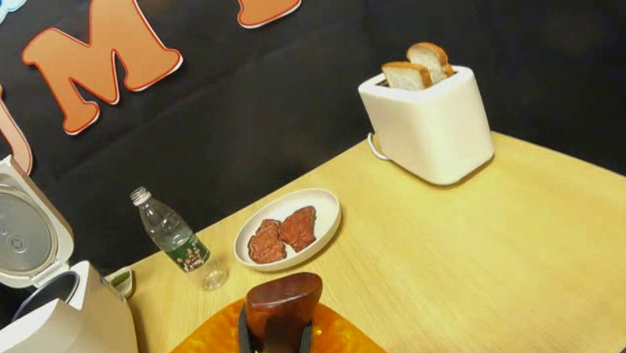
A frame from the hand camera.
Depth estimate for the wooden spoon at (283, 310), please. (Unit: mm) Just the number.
98
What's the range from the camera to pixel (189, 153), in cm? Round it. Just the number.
73
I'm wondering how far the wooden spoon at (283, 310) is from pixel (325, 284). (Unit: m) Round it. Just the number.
0.32
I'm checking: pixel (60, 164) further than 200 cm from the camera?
no
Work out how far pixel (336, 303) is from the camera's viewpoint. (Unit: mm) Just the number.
356
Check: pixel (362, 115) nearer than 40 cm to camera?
no
